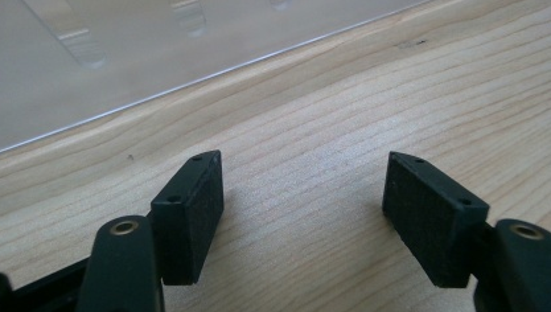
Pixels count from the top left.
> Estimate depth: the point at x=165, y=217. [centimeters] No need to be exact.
7
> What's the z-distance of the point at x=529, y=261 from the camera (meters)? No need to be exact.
0.06
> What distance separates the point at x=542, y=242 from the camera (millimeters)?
66
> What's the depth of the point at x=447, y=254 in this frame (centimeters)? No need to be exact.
8
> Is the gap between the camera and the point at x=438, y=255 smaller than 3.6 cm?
nope
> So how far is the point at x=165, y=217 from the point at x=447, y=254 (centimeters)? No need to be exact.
8
